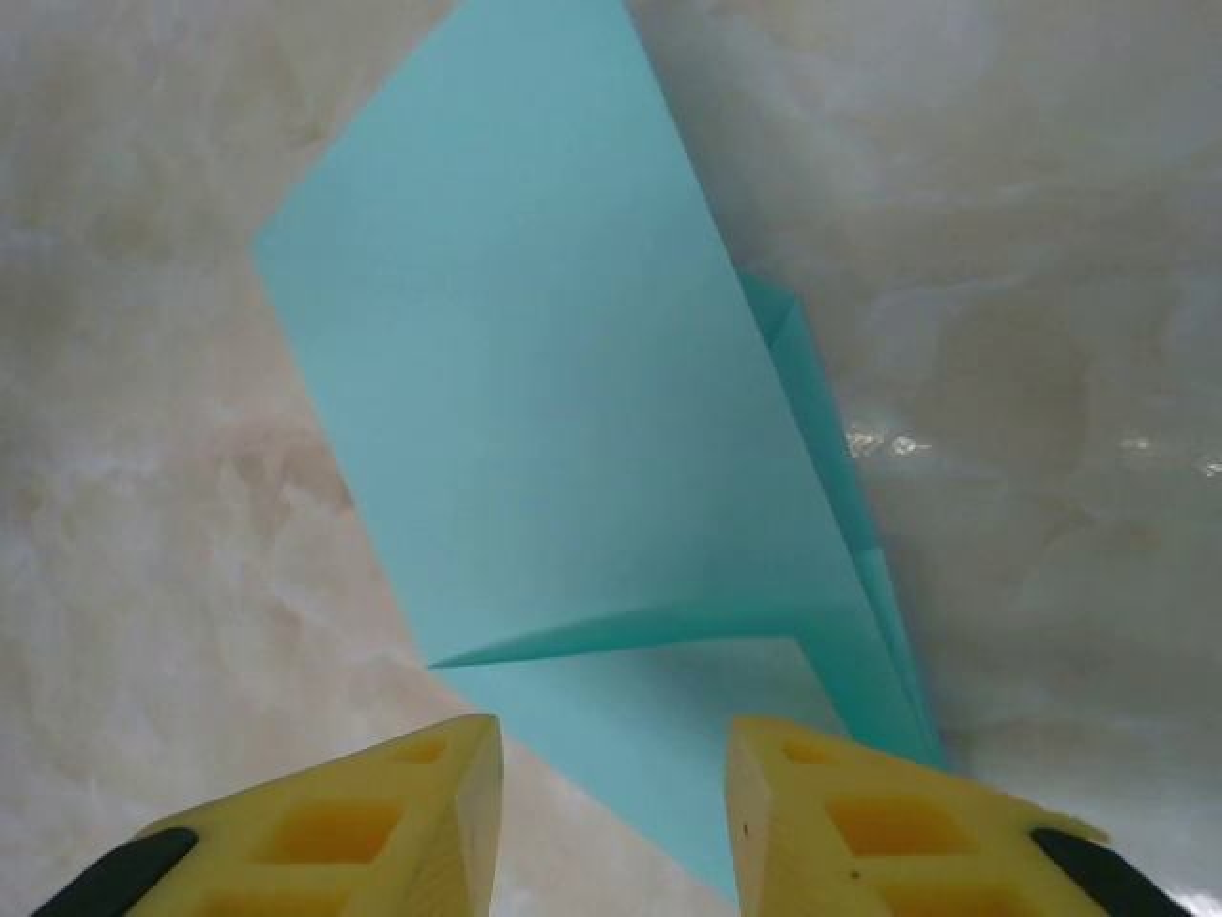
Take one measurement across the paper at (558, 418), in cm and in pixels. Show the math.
Physical size: about 13.5 cm
Edge pixels: (409, 62), (721, 805)
Size in pixels = sqrt((721 - 409)^2 + (805 - 62)^2) = 806 px
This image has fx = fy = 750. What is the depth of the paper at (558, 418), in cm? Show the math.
Distance = focal length * physical size / size in pixels = 750 * 13.5 / 806 = 12.6 cm
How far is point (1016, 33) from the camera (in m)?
0.105
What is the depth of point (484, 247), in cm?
12.5
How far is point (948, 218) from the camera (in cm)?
11.0
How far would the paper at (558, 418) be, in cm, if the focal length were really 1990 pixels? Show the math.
Distance = focal length * physical size / size in pixels = 1990 * 13.5 / 806 = 33.3 cm
